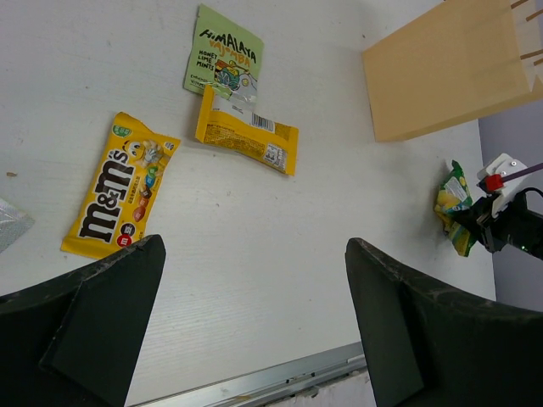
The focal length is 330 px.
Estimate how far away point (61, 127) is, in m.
0.294
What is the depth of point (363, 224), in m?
0.504
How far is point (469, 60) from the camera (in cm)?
40.9
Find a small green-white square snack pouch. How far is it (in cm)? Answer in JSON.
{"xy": [225, 61], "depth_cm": 38.6}
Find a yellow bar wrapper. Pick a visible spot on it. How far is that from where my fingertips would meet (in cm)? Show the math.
Where the fingertips would meet: pixel (253, 244), depth ≈ 14.9 cm
Yellow bar wrapper: pixel (110, 222), depth ≈ 29.3 cm
Forward = object depth - fingertip depth = 29.3 - 14.9 = 14.4 cm
Right of the fingertips ≈ -13.1 cm
Down from the fingertips ≈ -0.3 cm
Straight-line distance = √(forward² + right² + down²) = √(14.4² + (-13.1)² + (-0.3)²) = 19.5 cm
